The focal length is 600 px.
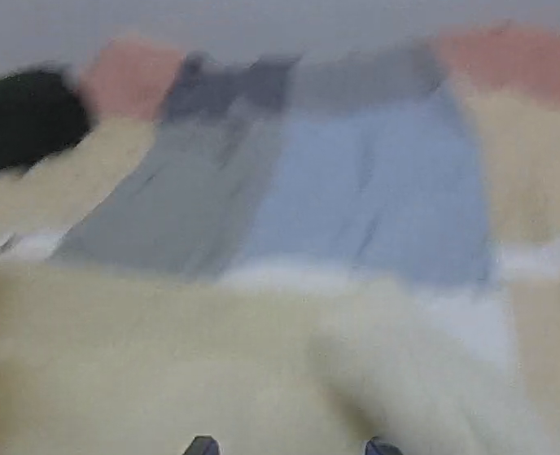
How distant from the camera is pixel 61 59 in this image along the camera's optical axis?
1.866m

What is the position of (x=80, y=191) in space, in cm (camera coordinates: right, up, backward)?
(-18.2, 3.6, -52.8)

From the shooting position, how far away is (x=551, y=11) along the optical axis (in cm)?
160.7

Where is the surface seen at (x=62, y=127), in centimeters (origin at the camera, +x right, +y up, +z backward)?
(-23.6, 11.4, -62.0)

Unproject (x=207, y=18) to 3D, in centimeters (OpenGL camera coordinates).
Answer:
(-22.3, 64.9, -176.6)

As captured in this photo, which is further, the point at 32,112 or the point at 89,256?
the point at 32,112

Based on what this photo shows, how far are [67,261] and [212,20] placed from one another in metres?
1.507

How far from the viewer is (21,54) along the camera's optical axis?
6.121 ft

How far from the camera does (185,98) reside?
68.1 cm

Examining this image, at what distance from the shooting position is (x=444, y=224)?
0.381 m

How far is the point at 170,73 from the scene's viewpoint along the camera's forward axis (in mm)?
733

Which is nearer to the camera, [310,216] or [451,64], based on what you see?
[310,216]

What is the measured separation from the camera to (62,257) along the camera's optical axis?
42.3 centimetres

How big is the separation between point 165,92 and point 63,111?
0.430 feet

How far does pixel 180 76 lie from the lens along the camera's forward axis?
2.394ft

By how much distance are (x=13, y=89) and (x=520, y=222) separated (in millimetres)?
530

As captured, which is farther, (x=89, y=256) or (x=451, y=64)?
(x=451, y=64)

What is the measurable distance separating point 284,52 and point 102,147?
1288 mm

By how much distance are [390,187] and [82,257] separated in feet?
0.761

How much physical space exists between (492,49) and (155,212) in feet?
1.292

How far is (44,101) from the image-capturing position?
0.612 m
